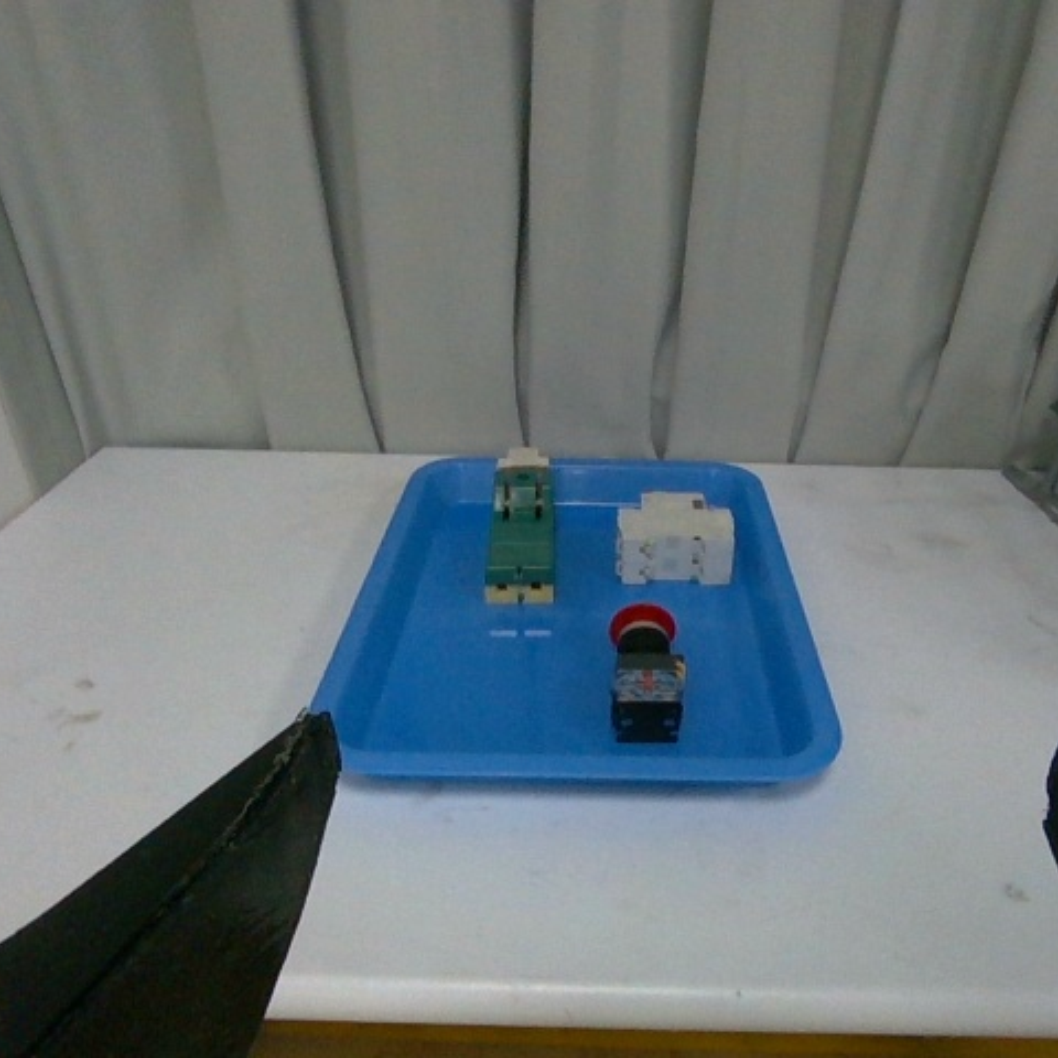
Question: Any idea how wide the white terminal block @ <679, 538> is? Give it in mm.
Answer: 75

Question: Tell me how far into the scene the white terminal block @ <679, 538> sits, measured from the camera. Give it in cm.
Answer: 57.4

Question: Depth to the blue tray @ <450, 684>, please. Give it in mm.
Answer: 497

